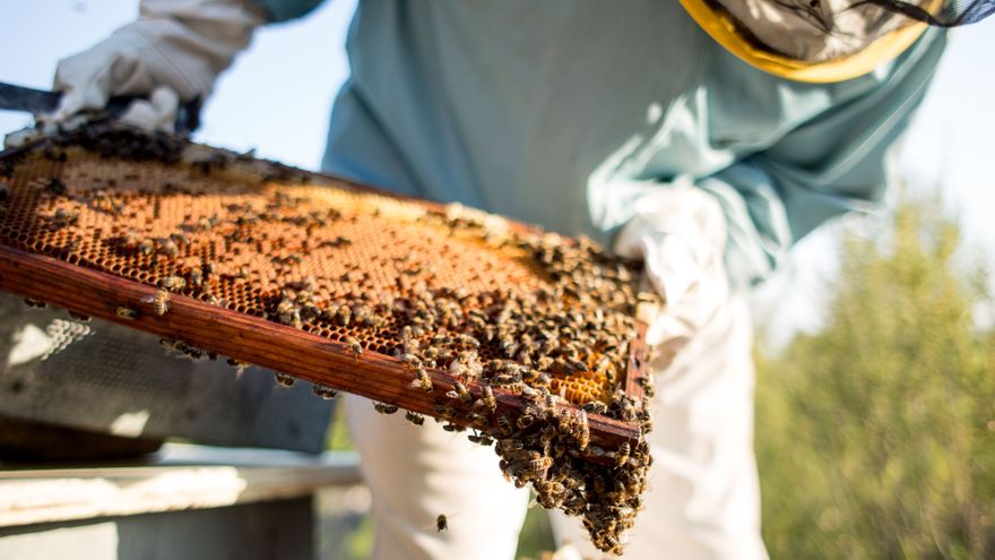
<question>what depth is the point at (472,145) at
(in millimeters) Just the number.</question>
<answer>1241</answer>
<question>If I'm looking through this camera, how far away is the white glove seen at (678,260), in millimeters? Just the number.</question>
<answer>1053</answer>
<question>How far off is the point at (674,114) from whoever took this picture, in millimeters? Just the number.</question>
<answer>1173</answer>
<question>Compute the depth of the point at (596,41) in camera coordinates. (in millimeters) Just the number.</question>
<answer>1146</answer>
